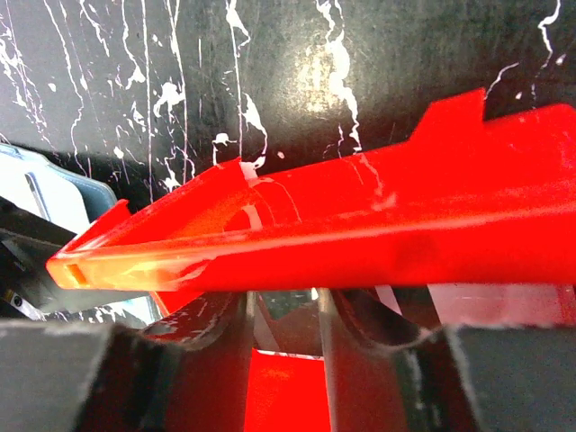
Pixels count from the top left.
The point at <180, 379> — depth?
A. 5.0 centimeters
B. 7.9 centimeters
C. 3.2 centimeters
A.

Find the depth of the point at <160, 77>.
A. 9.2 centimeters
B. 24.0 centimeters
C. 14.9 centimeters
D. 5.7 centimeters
C.

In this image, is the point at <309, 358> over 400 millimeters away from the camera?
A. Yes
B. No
B.

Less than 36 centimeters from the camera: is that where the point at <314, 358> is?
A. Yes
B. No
A.

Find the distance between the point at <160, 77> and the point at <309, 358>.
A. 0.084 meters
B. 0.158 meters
B.

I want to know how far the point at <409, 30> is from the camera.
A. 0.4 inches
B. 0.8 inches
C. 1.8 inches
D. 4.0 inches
D.

